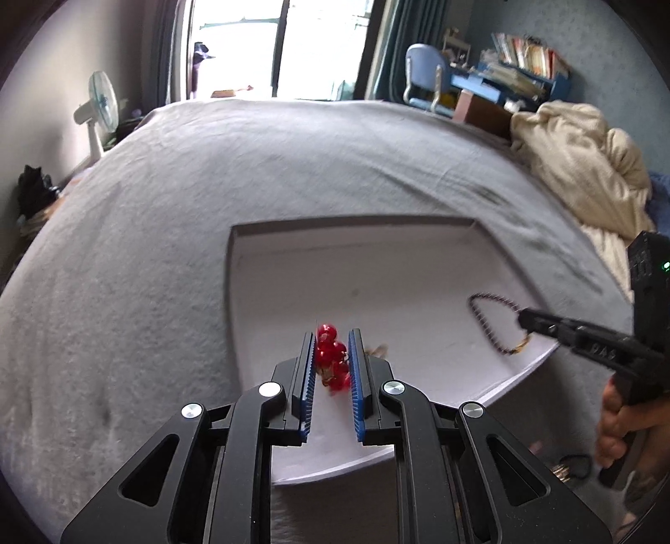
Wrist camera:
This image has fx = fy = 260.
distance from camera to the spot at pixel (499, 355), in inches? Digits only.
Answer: 7.8
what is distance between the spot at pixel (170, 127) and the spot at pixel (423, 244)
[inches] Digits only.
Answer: 24.2
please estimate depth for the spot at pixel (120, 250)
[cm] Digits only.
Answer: 19.8
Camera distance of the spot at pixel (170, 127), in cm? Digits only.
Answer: 44.9
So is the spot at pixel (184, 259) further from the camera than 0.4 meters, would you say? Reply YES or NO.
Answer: NO
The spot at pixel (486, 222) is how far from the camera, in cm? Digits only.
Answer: 36.1
